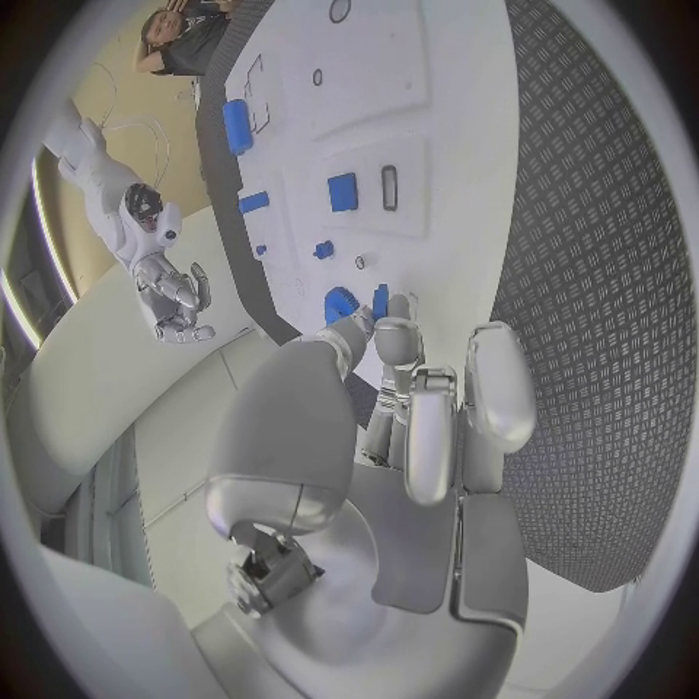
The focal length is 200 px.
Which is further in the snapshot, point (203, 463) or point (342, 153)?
point (203, 463)

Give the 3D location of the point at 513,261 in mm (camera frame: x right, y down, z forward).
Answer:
(95, -44, 89)

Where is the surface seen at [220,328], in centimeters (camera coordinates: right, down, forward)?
(-115.5, -17.5, 149.4)

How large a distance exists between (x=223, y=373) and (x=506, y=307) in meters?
1.698

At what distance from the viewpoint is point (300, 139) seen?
0.470 feet

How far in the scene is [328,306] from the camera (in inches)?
8.63

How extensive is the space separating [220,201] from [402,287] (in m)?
0.533

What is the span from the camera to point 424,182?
0.096m

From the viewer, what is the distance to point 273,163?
18.8cm

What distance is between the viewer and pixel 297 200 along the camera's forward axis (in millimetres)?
190

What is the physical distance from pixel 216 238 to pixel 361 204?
5.447 ft

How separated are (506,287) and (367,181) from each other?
10.9 centimetres

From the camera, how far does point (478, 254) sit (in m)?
0.098

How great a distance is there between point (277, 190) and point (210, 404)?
1.420 metres

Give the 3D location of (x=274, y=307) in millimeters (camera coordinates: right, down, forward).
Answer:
(-176, -82, 420)

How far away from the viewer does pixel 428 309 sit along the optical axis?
0.474ft

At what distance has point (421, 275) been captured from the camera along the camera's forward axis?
0.135 m

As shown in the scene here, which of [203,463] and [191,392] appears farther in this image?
[191,392]

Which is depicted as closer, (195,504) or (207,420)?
(195,504)

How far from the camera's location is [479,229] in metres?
0.091

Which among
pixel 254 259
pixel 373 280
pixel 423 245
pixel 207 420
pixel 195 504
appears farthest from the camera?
pixel 207 420

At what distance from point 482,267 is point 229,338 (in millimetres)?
1929

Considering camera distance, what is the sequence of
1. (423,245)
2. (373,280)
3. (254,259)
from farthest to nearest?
(254,259) > (373,280) > (423,245)
